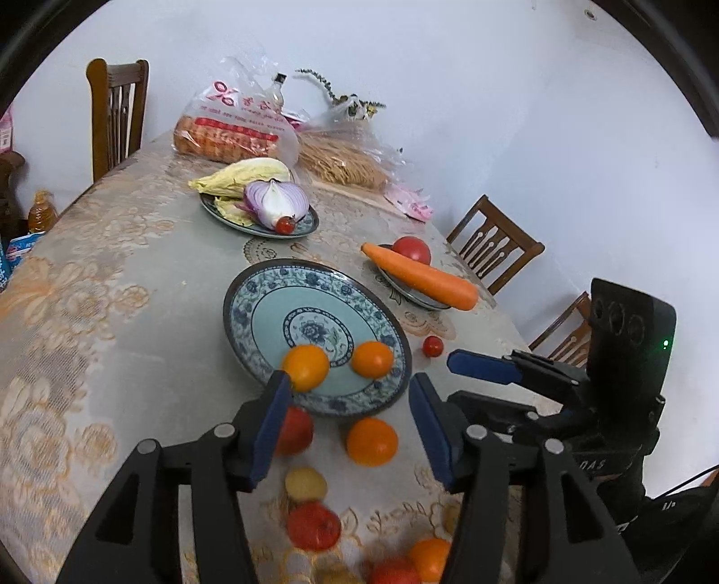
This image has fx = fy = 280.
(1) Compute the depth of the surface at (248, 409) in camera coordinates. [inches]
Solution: 3.4 inches
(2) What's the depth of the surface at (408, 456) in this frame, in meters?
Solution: 0.196 meters
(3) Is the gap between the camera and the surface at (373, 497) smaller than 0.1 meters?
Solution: no
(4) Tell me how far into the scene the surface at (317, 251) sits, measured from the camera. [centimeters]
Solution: 36.0 centimeters
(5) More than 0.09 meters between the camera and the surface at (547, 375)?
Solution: yes
